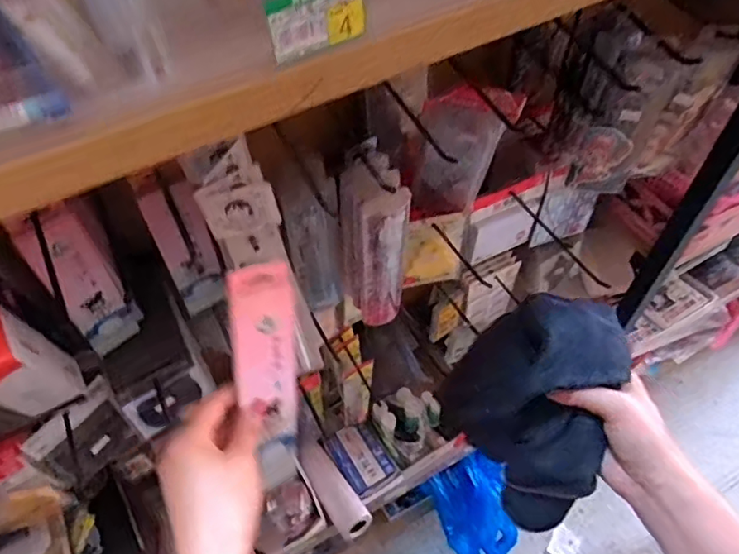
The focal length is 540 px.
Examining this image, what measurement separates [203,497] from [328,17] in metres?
0.28

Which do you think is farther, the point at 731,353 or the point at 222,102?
the point at 731,353

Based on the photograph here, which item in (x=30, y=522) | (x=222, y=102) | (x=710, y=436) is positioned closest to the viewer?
(x=222, y=102)

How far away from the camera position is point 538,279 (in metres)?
0.92

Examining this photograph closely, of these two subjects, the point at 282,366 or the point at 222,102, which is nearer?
the point at 222,102

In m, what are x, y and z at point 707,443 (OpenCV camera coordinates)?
(0.875, 0.432, 1.424)

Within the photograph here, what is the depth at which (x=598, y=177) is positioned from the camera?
693mm

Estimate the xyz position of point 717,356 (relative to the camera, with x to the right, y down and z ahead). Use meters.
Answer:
(0.943, 0.217, 1.495)

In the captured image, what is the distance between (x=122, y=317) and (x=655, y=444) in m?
0.48

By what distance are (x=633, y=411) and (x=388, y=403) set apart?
0.61m

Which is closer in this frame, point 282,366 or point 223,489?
point 223,489

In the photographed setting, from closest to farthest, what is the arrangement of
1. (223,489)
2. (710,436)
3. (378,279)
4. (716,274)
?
(223,489) → (378,279) → (716,274) → (710,436)

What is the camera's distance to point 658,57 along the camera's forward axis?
0.57m

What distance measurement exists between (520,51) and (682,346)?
43.87 inches

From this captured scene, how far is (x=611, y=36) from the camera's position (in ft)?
1.90

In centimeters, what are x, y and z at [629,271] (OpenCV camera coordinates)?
(42.8, -0.9, 90.5)

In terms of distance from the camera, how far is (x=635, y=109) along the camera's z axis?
60.7 centimetres

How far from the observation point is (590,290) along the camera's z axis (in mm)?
967

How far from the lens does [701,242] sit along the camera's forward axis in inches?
39.70

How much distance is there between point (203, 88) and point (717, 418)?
160.2cm

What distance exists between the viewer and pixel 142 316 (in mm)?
569

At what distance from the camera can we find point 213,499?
0.33 meters

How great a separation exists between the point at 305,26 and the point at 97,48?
9.3 centimetres
